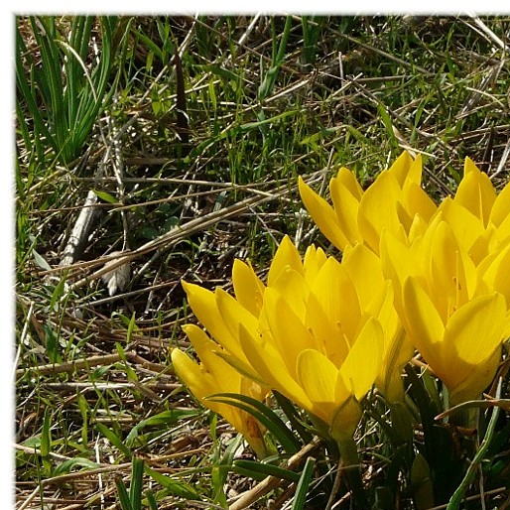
Input: I'd like to know the distance between the yellow crocus flower @ x=316, y=338 and the thin dry stick @ x=232, y=509. No need to be exact.
Output: Roughly 64 mm.
Input: distance from camera to the spot at x=378, y=296? No need to be exact.
Output: Around 343 mm.
Input: Find the depth of the yellow crocus flower @ x=316, y=338. No need to be exact.
Output: The yellow crocus flower @ x=316, y=338 sits about 342 mm away.
Input: What is the true 3D distance from the spot at x=297, y=372 to the clump of yellow flowers @ x=388, y=295? No need to be exact.
Output: About 28 mm.
Input: How far does the spot at x=378, y=296 sit from the spot at x=92, y=508? No need to be exact.
Output: My estimate is 113 mm.
Input: Measure how much further back the spot at x=92, y=508 is relative to the clump of yellow flowers @ x=388, y=295. No need to be exact.
Output: 58 mm, approximately.
Input: At what distance from the camera does the thin dry stick @ x=232, y=509 appear? No need to be exact.
Output: Maybe 379 mm.
Input: depth of the spot at x=64, y=505
No need to be exact.
Output: Maybe 413 mm.
